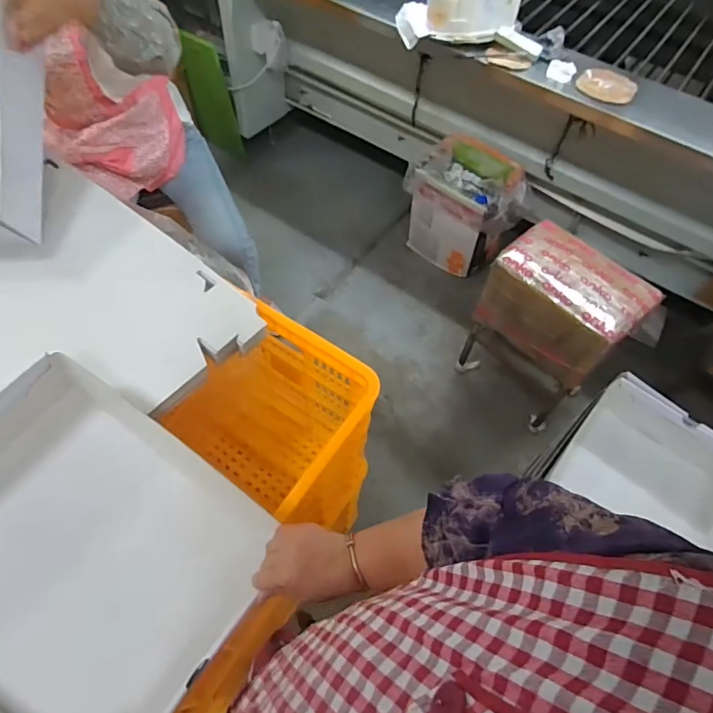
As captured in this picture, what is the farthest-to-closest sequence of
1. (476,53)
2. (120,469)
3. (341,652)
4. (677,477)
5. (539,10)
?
(539,10), (476,53), (677,477), (120,469), (341,652)

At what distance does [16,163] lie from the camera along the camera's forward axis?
2.568 ft

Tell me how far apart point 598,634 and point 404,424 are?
1359 mm

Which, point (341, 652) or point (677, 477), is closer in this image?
point (341, 652)

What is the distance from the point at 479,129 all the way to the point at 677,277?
809 mm

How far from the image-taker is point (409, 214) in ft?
6.300

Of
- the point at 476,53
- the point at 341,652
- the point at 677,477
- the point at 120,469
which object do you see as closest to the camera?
the point at 341,652

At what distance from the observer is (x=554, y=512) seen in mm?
381

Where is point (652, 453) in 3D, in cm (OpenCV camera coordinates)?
(63.9, 21.0, 107.4)

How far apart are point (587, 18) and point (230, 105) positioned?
1.365m

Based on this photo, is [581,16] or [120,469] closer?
[120,469]

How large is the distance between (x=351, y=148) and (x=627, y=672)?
2203 millimetres

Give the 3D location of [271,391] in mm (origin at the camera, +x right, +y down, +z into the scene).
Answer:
(-193, 80, 1134)

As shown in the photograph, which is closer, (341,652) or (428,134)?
(341,652)

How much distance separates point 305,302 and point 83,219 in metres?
0.988

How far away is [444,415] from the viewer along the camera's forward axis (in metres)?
1.627

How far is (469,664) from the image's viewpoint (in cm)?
26.6

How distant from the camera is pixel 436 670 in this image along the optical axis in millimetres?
279

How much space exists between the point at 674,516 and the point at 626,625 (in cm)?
93.6

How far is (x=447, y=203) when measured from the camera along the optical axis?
1.688 m

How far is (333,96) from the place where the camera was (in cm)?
203.1

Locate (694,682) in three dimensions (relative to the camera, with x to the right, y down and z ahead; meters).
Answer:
(0.135, 0.130, 0.199)

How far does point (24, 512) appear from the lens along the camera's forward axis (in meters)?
0.608
